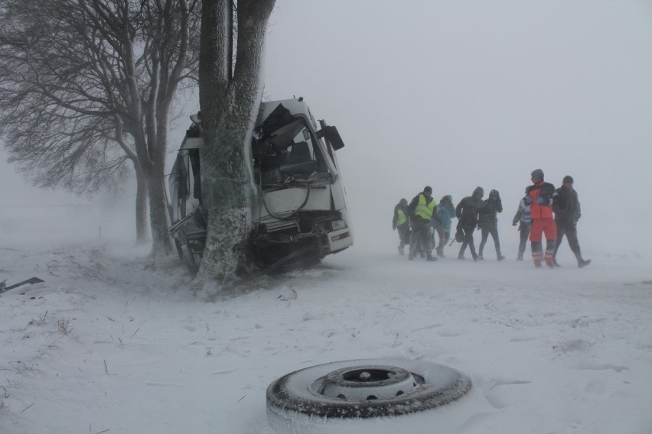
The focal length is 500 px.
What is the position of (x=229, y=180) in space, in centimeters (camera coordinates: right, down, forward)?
(-145, -54, 746)

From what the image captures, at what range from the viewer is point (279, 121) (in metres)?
8.20

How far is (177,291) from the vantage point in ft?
25.2

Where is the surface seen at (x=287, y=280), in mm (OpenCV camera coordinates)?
(-606, 989, 7836)

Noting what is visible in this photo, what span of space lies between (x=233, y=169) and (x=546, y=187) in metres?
6.00

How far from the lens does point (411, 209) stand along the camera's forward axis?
12234mm

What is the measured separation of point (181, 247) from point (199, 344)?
6341mm

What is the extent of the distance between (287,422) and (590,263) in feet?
30.4

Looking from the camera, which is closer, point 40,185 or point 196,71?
point 196,71

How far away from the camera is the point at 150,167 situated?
14.8m

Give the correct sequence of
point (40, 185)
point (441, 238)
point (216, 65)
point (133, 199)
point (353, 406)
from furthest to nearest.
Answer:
point (133, 199) → point (40, 185) → point (441, 238) → point (216, 65) → point (353, 406)

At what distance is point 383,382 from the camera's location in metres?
2.91

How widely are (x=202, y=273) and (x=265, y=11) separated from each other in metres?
4.14

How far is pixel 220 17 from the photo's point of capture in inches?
294

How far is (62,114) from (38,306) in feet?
39.7

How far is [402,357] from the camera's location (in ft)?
13.2

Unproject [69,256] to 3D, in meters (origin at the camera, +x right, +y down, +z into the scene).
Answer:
(-5.64, 0.87, 10.98)

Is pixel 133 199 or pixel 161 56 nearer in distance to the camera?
pixel 161 56

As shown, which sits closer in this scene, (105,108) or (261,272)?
(261,272)

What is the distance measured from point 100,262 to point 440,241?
8.34 m

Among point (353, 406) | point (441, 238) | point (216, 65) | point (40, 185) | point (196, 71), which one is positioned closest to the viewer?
point (353, 406)

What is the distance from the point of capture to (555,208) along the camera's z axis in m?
9.86

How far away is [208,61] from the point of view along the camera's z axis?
746cm
